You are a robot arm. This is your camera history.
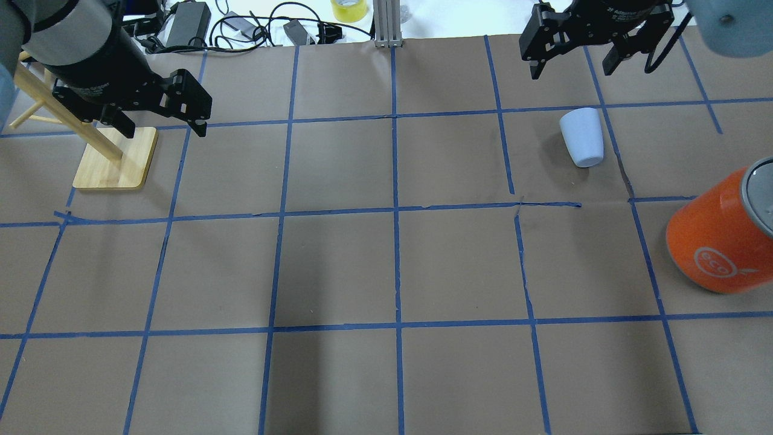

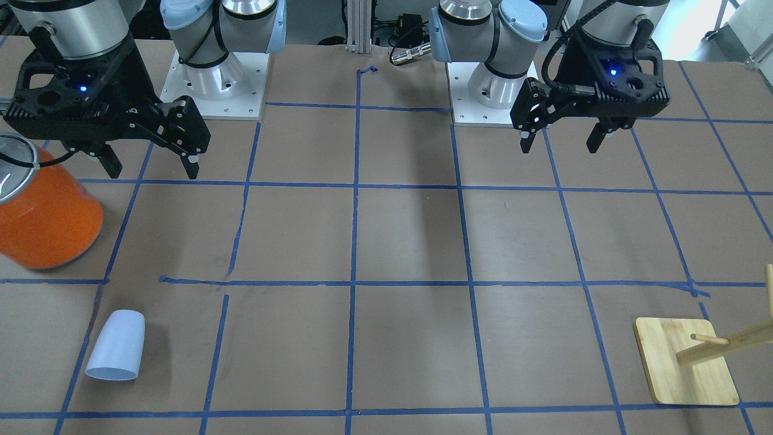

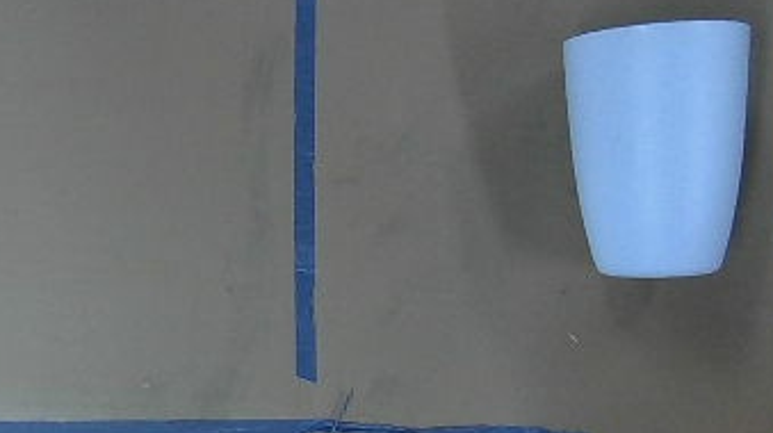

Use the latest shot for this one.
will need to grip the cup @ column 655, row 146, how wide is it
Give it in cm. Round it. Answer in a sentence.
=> Width-wise, the cup @ column 655, row 146 comes in at 7 centimeters.
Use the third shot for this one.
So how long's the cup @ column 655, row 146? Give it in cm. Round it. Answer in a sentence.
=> Based on the photo, the length of the cup @ column 655, row 146 is estimated at 11 centimeters.
